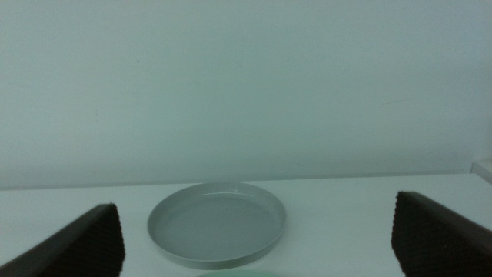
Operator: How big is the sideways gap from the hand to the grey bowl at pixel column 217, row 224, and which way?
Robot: Left: 47 millimetres
